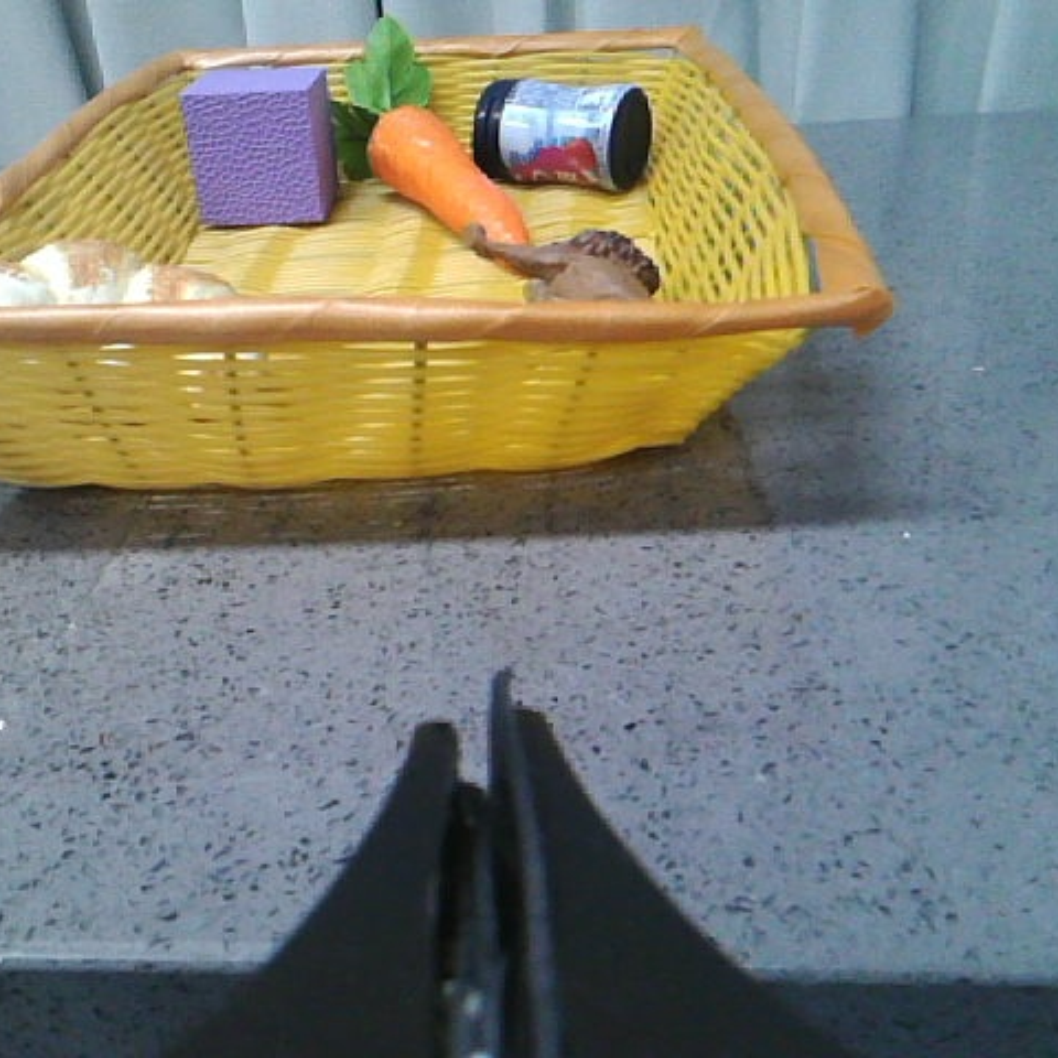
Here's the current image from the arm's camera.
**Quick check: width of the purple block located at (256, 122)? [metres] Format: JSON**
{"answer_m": 0.065}

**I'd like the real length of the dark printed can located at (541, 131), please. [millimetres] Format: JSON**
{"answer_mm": 87}

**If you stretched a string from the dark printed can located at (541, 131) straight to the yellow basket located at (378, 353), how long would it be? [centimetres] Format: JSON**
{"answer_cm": 30.8}

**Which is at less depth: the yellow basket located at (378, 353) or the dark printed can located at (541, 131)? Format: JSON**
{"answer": "yellow basket"}

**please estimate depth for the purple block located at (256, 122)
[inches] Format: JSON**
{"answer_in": 19.4}

